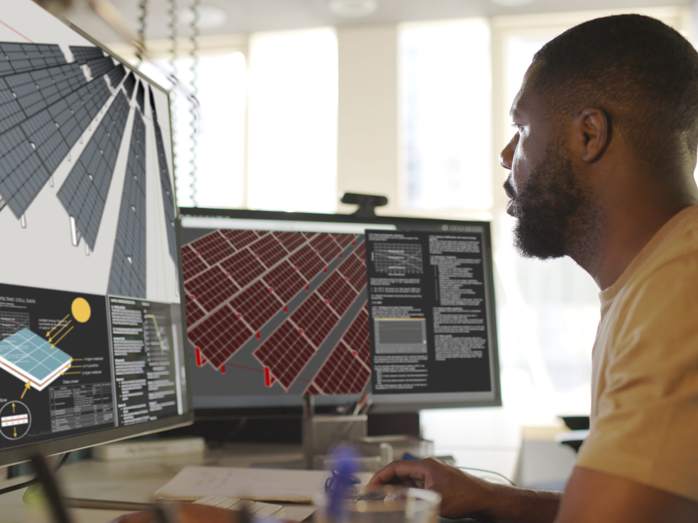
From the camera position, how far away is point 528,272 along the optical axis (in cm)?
403

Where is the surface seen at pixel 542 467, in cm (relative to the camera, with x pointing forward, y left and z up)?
(169, -53, -56)

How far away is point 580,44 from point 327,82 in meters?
3.65

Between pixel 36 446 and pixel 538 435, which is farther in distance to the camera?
pixel 538 435

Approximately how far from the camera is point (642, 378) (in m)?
0.56

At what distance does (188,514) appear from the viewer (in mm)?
574

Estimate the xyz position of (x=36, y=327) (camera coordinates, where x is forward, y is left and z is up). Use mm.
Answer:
(624, 327, -69)

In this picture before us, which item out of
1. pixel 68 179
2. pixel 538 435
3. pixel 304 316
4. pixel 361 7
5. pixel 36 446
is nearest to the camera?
pixel 36 446

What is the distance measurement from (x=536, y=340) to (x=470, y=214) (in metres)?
0.93

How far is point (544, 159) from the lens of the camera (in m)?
0.91

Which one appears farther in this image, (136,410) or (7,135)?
(136,410)

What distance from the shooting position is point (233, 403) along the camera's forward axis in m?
1.14

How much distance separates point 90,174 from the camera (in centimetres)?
76

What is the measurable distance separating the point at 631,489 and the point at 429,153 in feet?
12.7

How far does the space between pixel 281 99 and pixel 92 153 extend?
3.80 meters

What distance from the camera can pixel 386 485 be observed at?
0.80 meters

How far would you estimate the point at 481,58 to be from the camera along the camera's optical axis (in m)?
4.31

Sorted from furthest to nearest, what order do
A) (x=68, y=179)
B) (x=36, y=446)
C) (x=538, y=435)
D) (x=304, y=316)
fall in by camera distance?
(x=538, y=435) → (x=304, y=316) → (x=68, y=179) → (x=36, y=446)

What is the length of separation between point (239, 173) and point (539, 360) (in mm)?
2437

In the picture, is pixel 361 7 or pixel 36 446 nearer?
pixel 36 446

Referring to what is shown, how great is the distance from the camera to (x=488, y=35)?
14.0 feet

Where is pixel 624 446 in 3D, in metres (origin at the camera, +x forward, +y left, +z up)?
(0.54, -0.24, -0.16)

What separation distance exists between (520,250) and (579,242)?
0.54 feet
